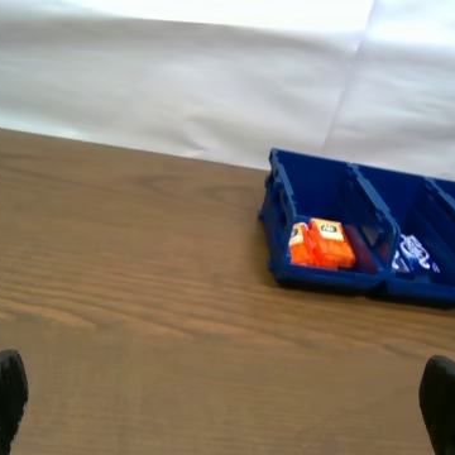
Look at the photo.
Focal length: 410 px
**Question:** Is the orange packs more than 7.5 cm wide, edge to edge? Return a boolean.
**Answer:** False

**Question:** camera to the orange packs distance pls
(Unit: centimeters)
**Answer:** 40.3 cm.

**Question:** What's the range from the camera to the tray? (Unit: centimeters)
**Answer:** 50.5 cm.

